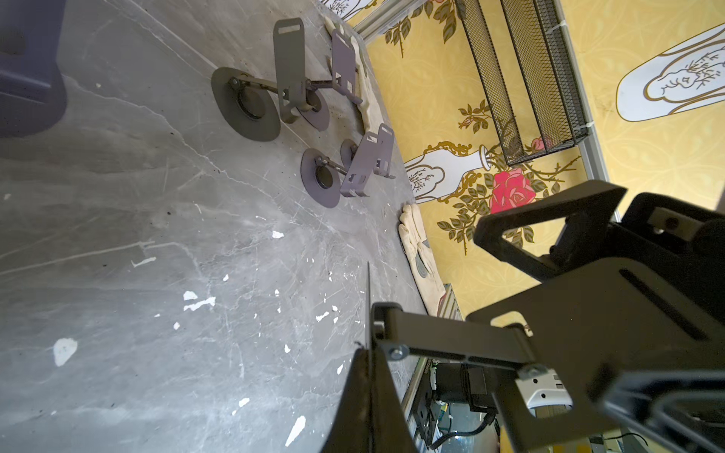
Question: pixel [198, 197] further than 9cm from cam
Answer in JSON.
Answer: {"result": true}

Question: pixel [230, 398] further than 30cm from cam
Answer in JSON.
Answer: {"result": false}

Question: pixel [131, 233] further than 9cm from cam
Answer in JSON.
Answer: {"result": true}

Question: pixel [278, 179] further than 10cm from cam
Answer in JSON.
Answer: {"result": true}

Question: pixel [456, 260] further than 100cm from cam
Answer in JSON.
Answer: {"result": false}

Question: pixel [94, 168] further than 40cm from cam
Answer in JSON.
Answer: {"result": false}

